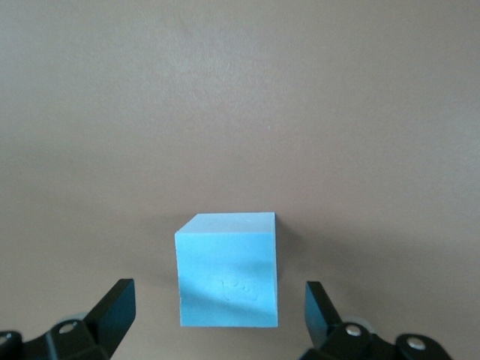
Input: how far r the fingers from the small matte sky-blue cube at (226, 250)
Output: about 20 mm
